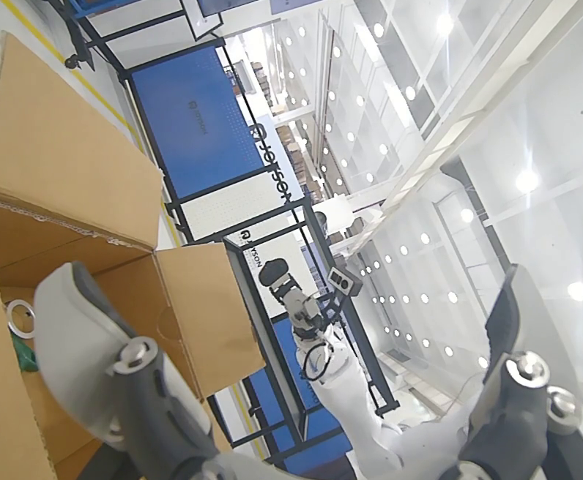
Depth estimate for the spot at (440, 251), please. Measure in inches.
It's 241.5 inches away.

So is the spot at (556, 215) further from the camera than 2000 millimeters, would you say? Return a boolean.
true

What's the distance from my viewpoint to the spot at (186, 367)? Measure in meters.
About 0.510 meters.

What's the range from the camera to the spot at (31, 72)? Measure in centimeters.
Approximately 28.4 centimeters.

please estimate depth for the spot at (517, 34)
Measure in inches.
Somewhere near 151.5 inches.

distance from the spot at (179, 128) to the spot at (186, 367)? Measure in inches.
Around 137.4 inches, point to point.

